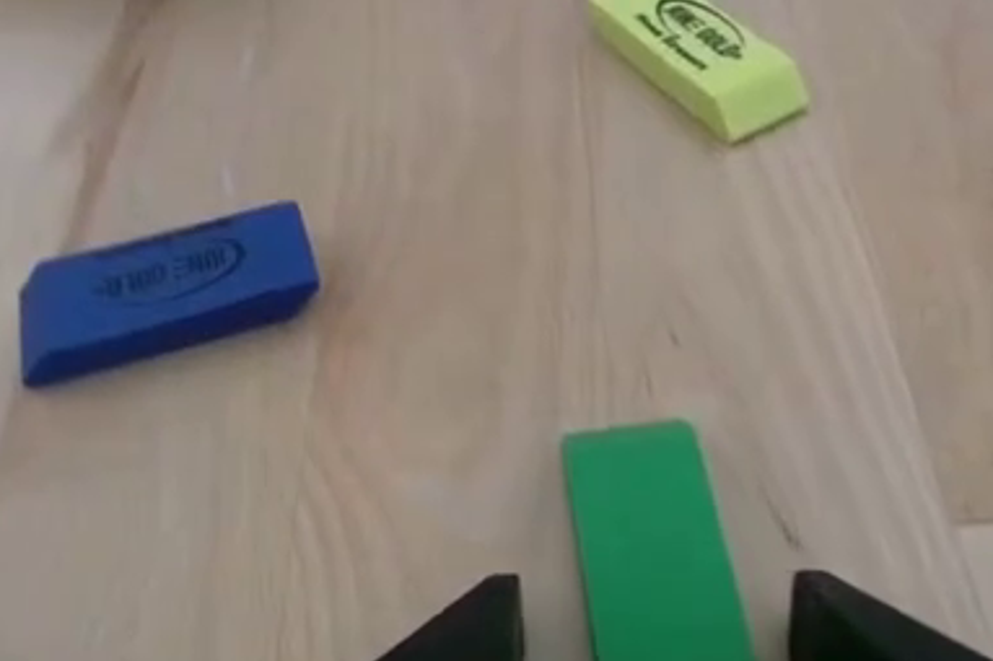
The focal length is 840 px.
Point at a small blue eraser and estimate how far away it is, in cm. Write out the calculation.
Position in the image: (128, 301)
Endpoints: (22, 329), (311, 256)
Size in pixels = √((311 − 22)² + (329 − 256)²) = 298 px
True size ≈ 4.7 cm
Depth = focal length × true size ÷ size in pixels = 840 × 4.7 ÷ 298 = 13.2 cm
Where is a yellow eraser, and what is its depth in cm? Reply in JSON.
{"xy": [703, 58], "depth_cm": 16.3}
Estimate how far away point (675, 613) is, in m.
0.109
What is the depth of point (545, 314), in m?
0.139
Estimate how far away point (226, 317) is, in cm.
13.5
